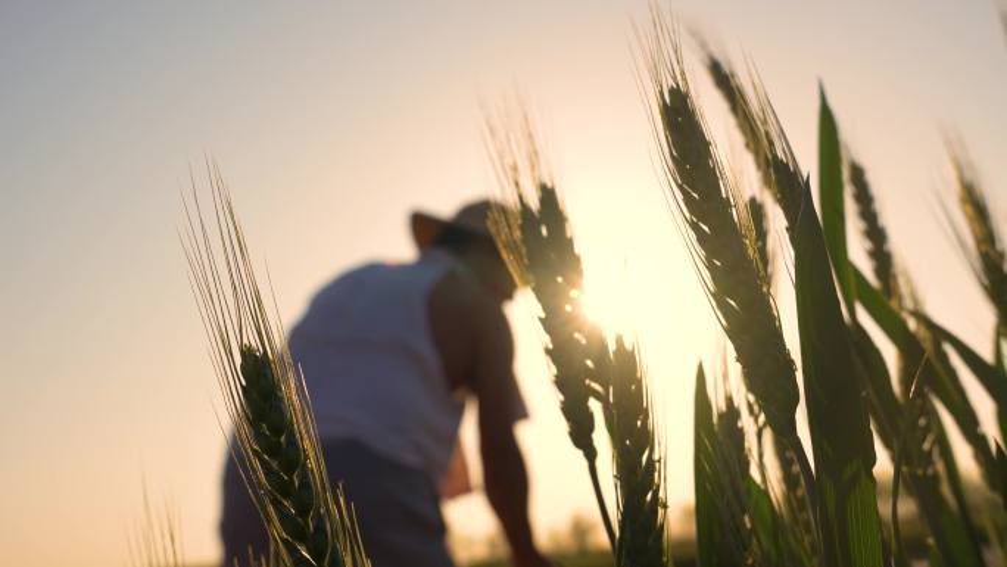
**i need the depth for the white tank top located at (382,364)
I need it in m. Round it. Answer in JSON.**
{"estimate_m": 3.6}

